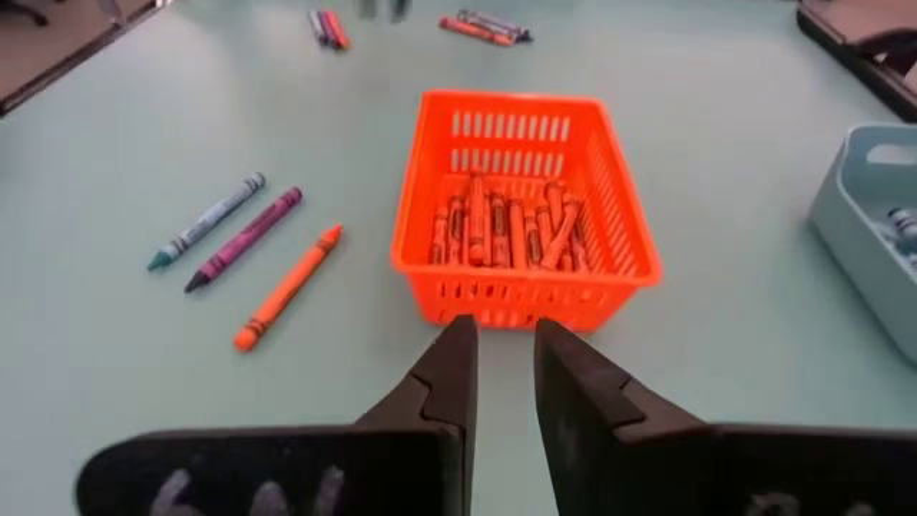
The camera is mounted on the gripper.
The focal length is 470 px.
What move in the plane perpendicular to the gripper's axis makes the tool tip face the orange tray at column 523, row 105 head-on (centimeters)? Answer in a sentence. Aligning the claw with the orange tray at column 523, row 105 in the gripper's own frame takes 2.5 cm right and 4.5 cm up.
Determine the left-right offset of the teal tray at column 860, row 215 from the fingertips. Give it in centimeters. Answer in a sentence. For the fingers to line up with the teal tray at column 860, row 215, the hand should shift 20.7 cm right.
What's the along-axis gap between the gripper tips and the orange tray at column 523, row 105 (centimeters)? Answer in a sentence. The gripper's remaining advance to be level with the orange tray at column 523, row 105 is 20.7 cm.
Tell me how far into the scene the teal tray at column 860, row 215 sits, measured from the camera. Give it in centimeters. Answer in a sentence. In camera coordinates, the teal tray at column 860, row 215 has a depth of 25.4 cm.
